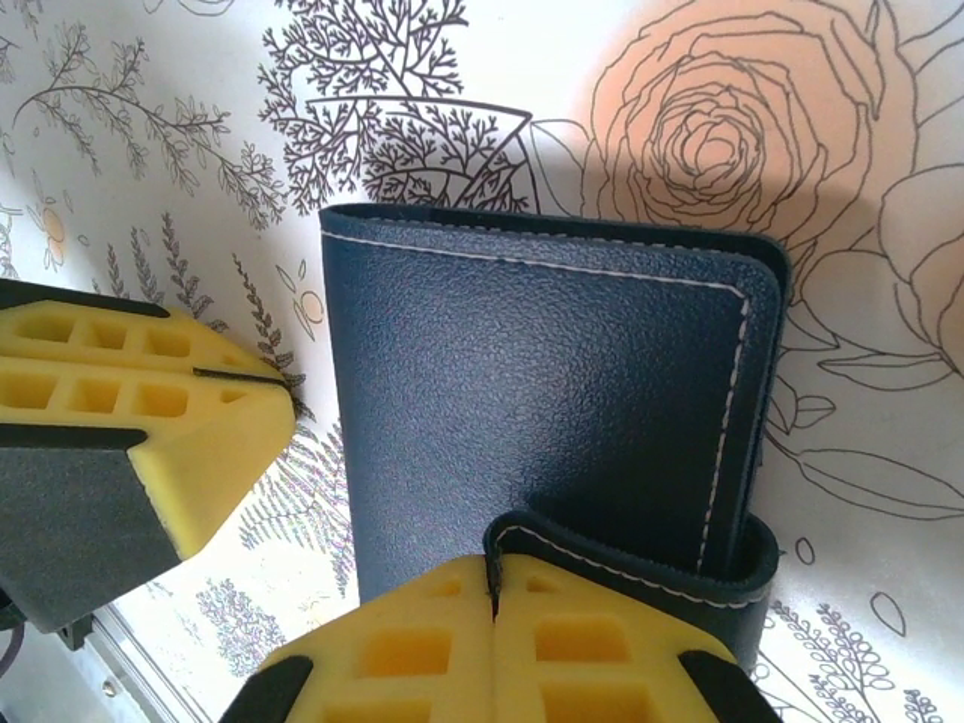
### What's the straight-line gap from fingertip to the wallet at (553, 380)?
approx. 3.5 centimeters

